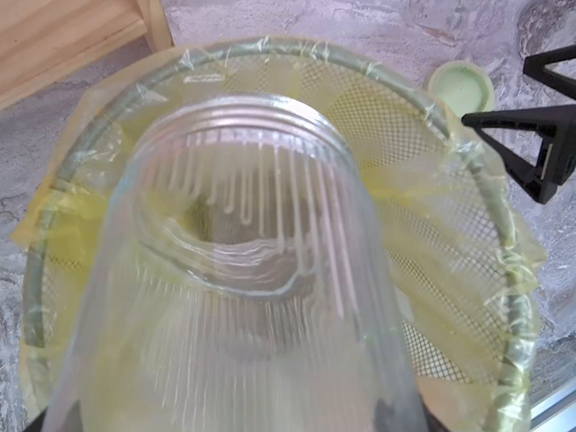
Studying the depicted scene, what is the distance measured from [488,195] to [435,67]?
1.147ft

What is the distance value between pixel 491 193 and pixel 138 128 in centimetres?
17.2

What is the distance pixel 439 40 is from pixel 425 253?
0.36m

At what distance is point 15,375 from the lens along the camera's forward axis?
0.39 m

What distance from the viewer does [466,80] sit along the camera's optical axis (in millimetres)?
485

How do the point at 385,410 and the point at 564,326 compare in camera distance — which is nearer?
the point at 385,410

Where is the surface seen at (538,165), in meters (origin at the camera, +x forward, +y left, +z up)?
(0.285, -0.169, 0.034)

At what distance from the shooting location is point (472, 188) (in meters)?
0.20

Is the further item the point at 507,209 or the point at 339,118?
the point at 339,118

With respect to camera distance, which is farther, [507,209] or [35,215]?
[507,209]

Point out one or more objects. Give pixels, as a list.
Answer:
- open clear jar (236,278)

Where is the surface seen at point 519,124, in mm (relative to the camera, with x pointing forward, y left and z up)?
(283, -157, 60)

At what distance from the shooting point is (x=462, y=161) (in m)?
0.19

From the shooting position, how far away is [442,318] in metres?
0.23

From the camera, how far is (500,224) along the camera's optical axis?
191 millimetres

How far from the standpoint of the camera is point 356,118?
224mm

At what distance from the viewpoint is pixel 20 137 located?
16.20 inches

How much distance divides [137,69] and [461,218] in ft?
0.58
